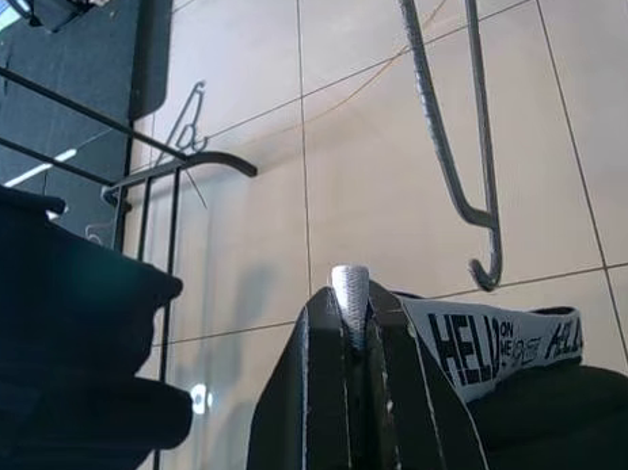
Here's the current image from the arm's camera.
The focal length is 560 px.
The estimated depth of point [49, 221] from the camera is 843 millimeters.
The distance from the camera to the waistband at pixel [490, 344] is 167 millimeters.
The image puts point [316, 388] at a depth of 75 millimeters.
